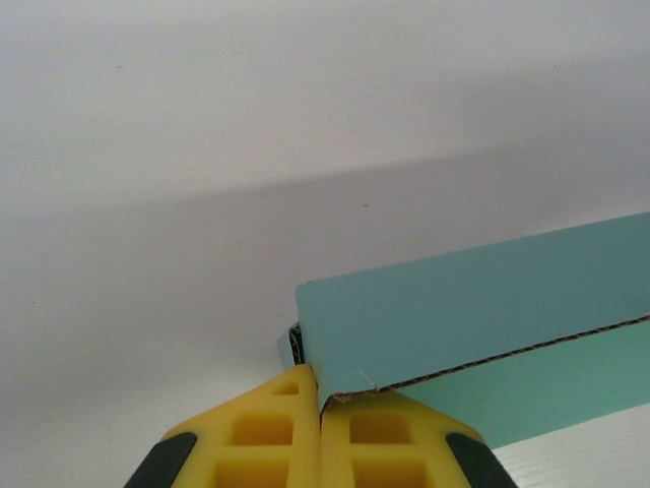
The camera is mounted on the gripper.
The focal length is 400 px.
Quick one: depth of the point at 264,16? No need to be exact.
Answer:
Roughly 23cm.
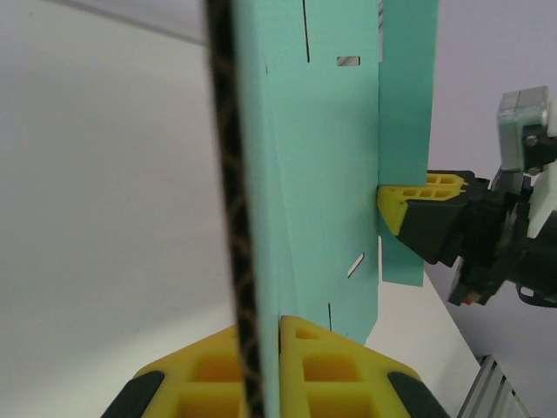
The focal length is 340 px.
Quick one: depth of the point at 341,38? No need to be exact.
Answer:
Roughly 21cm.
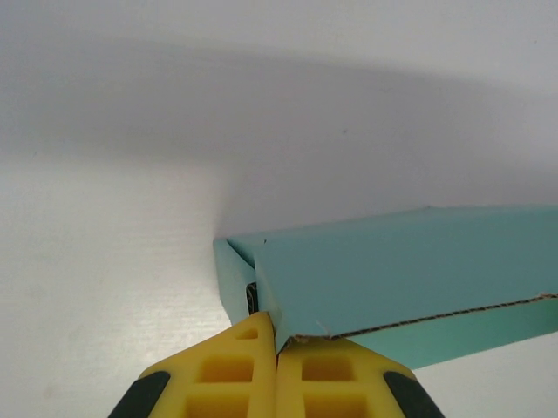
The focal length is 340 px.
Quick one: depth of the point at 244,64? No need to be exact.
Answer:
Roughly 19cm.
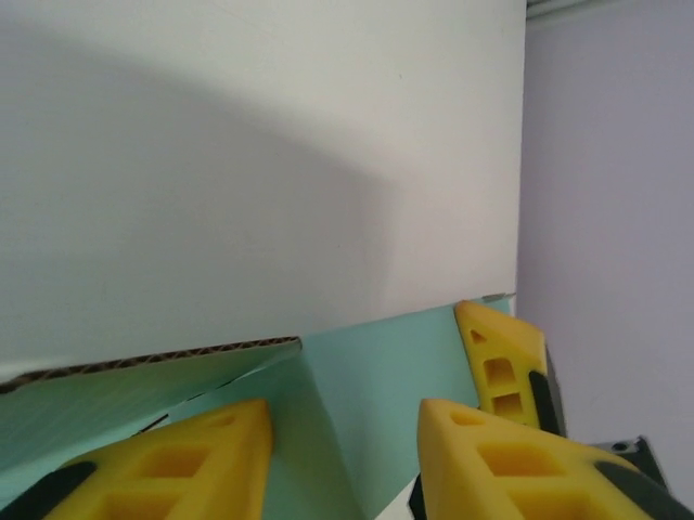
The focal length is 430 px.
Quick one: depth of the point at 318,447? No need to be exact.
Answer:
Roughly 9cm.
